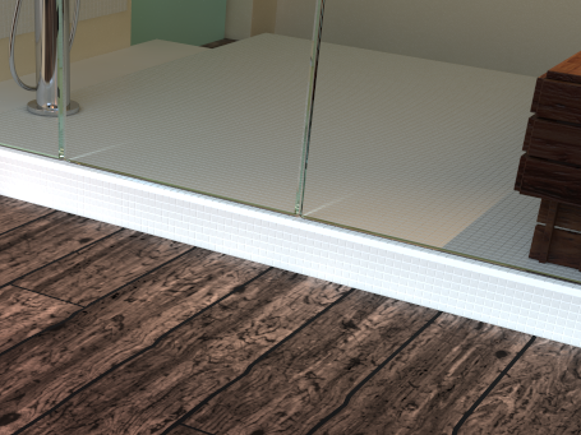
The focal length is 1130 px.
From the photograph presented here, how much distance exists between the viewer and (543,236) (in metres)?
2.39

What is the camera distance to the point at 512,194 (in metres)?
2.39

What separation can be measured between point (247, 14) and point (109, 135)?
512 millimetres

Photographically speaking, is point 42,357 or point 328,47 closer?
point 42,357

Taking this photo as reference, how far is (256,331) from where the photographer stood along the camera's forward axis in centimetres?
236

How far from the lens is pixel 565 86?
227cm

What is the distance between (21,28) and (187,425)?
130 cm

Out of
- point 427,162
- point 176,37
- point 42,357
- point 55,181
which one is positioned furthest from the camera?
point 55,181

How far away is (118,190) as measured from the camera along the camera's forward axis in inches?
112

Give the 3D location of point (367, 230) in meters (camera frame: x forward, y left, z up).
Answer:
(2.58, -0.17, -0.03)

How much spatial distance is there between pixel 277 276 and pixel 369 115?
1.43 feet

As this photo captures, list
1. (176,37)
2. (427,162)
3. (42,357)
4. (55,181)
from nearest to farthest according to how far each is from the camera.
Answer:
(42,357) < (427,162) < (176,37) < (55,181)

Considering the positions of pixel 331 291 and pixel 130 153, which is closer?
pixel 331 291

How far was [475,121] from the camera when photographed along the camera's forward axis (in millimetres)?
2378

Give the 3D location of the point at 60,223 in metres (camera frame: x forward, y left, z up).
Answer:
(2.86, 0.58, -0.02)

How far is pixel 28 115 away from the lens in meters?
2.92

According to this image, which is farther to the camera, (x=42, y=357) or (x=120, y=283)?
(x=120, y=283)

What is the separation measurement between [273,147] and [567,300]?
0.74m

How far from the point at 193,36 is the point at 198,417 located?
0.99m

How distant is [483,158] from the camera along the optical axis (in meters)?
2.40

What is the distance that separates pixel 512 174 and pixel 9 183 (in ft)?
4.43

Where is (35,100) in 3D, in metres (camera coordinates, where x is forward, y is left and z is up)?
(2.90, 0.65, 0.30)

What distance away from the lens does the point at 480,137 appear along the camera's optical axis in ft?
7.82
